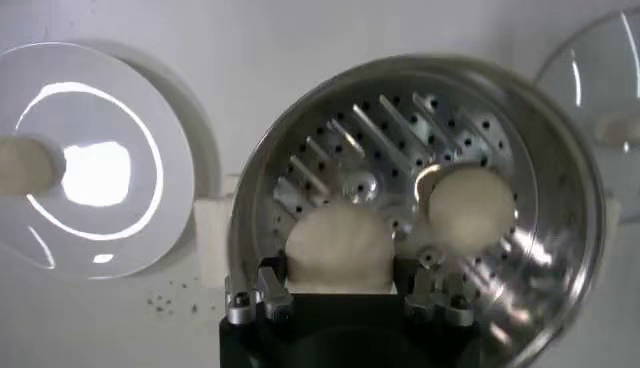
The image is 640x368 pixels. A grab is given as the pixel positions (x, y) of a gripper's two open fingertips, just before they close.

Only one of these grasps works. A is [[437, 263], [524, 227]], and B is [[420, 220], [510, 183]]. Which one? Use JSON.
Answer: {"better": "B", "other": "slips"}

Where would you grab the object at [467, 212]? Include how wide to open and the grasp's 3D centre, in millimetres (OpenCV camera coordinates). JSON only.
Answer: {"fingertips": [[436, 242], [498, 167]], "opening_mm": 90, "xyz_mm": [135, 17, 314]}

